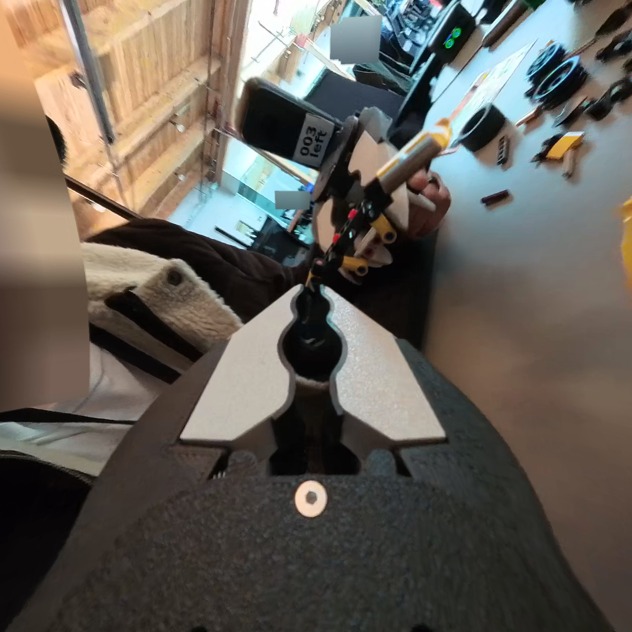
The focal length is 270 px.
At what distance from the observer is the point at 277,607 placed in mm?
38

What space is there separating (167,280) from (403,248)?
0.256 metres

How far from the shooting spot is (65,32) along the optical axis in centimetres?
247.1

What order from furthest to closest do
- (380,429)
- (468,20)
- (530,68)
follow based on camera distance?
1. (468,20)
2. (530,68)
3. (380,429)

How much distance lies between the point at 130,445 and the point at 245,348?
4.0 cm

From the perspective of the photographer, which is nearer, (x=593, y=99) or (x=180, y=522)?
(x=180, y=522)

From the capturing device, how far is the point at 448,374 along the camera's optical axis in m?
0.191

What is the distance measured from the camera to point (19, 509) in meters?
0.179

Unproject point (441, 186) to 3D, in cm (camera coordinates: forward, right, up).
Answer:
(23.1, 11.0, 11.3)

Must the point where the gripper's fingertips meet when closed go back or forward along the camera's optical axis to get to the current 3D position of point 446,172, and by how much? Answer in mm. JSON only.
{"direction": "forward", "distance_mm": 201}

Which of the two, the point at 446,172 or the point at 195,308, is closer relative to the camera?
the point at 195,308

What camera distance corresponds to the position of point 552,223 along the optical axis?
17.7cm

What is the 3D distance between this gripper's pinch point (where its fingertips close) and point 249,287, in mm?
237

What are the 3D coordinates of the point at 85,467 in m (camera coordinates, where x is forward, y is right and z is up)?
(0.208, -0.180, -0.119)

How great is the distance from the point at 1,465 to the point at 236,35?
20.625ft

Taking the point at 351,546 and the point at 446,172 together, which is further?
the point at 446,172

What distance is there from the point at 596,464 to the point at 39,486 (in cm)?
32.4

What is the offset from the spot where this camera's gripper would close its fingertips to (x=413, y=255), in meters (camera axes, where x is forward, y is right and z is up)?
(0.135, 0.107, 0.050)

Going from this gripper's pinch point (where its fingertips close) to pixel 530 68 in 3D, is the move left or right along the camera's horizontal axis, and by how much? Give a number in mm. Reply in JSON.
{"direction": "right", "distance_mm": 216}

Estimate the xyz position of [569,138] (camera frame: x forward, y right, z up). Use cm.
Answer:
(19.1, 18.3, 12.8)

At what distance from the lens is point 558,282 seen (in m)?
0.154

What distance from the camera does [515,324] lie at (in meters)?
0.165

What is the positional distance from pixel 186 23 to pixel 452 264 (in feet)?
19.255

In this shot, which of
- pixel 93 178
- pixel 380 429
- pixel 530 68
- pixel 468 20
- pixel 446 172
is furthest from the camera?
pixel 93 178

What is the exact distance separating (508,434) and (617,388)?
0.049 metres

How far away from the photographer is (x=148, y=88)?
12.679 ft

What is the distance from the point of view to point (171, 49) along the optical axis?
12.627 feet
